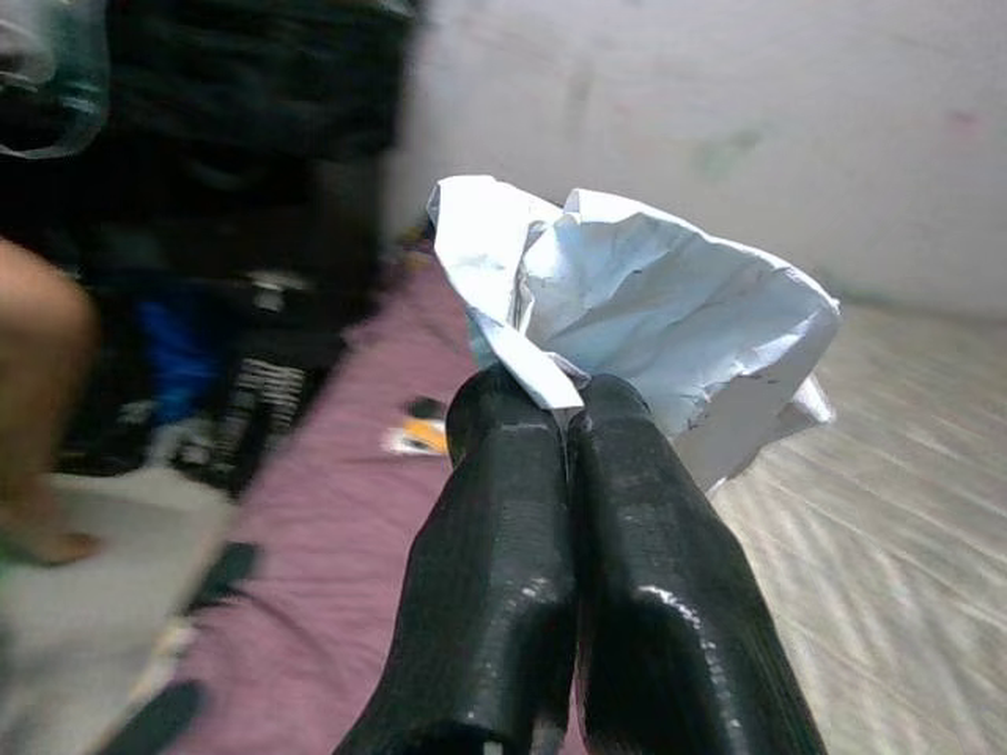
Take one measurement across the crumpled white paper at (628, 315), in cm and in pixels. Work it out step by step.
Actual span ≈ 9.1 cm
Edge pixels: (428, 214), (831, 419)
Span in pixels = √((831 - 428)² + (419 - 214)²) = 452 px
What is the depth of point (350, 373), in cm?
87.4
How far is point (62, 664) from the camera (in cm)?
91.0
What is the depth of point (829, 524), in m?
0.715
